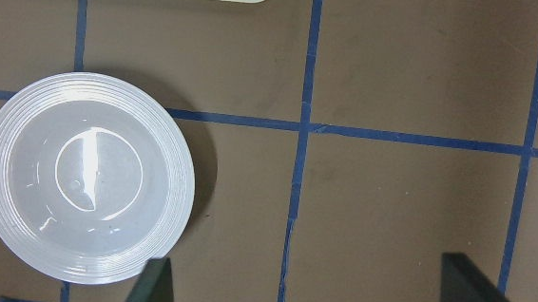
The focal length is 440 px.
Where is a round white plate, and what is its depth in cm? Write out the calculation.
Position in the image: (88, 179)
Endpoints: (86, 73), (86, 283)
Apparent size = 283 − 73 = 210 px
True size ≈ 22.2 cm
Depth = focal length × true size ÷ apparent size = 440 × 22.2 ÷ 210 = 46.5 cm
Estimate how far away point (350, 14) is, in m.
0.457
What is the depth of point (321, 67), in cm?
46.5
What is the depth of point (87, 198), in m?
0.482
